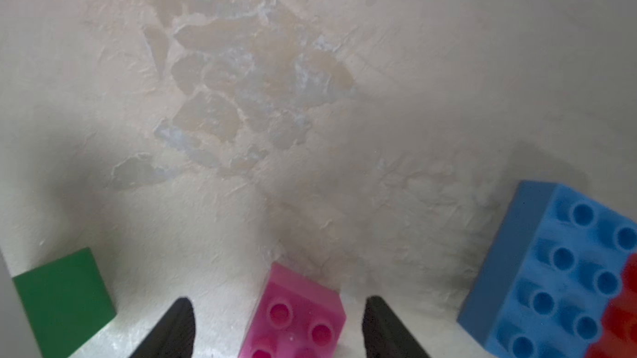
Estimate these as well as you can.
Question: how far from the pink brick seen at [293, 340] are the gripper tips right now
Report lengths in centimeters.
Answer: 2.8cm

